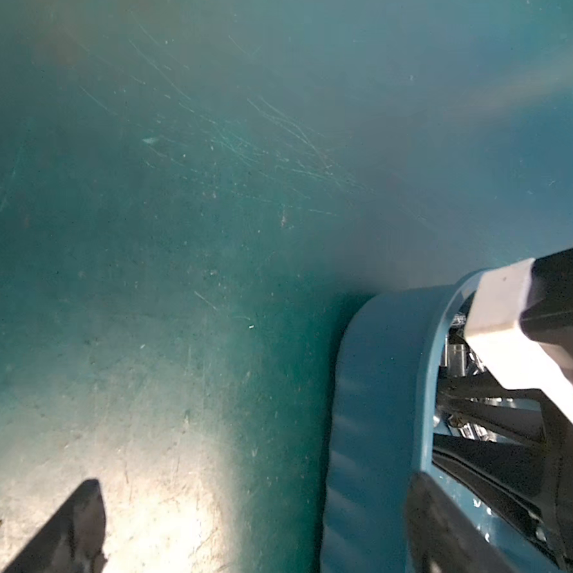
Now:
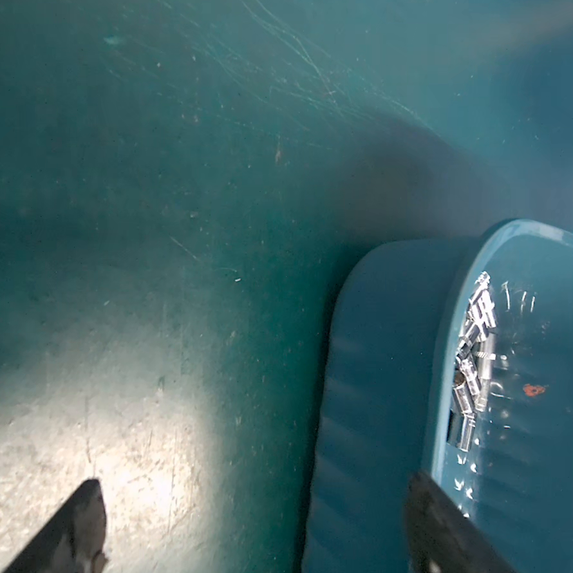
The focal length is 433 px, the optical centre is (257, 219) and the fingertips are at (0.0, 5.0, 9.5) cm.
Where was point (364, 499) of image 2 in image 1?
[369, 525]
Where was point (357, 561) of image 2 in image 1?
out of view
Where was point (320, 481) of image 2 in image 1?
[330, 512]
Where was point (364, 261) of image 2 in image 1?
[362, 310]
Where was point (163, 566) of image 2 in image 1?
out of view
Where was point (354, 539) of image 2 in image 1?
[362, 565]
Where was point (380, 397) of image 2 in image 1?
[377, 427]
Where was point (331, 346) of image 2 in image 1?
[336, 386]
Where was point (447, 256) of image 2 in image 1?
[424, 300]
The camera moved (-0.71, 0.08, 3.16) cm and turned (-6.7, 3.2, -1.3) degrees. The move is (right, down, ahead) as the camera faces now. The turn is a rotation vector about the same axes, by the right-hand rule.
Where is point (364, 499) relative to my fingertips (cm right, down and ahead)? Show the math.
In image 1: (369, 525)
Lens distortion: small
Without the rotation = (369, 525) rotated by (6.7, -3.2, 1.3) degrees = (331, 454)
Disparity in y = 454 - 499 = -45 px
Pixels from centre = 454 - 219 = 235 px
Depth = (focal length × move down - pixels from centre × move ahead) / disparity = (433 × 0.08 - 235 × 3.16) / (-45) = (34.64 - 742.6) / (-45) = -707.96 / (-45) = 15.7 cm
Right of the camera ≈ 3.9 cm
Down from the camera ≈ 9.5 cm
From the fingertips = (right, down, depth) - fingertips = (3.9, 9.5, 15.7) - (0.0, 5.0, 9.5) = (3.9, 4.5, 6.2) cm
Between the fingers? no
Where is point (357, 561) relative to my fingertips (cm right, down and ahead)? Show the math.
In image 1: out of view, so can't triangulate
Estimated depth ≈ 15.0 cm
Right of the camera ≈ 3.5 cm
Down from the camera ≈ 11.1 cm
From the fingertips = (right, down, depth) - fingertips = (3.5, 11.1, 15.0) - (0.0, 5.0, 9.5) = (3.5, 6.1, 5.5) cm
Between the fingers? no
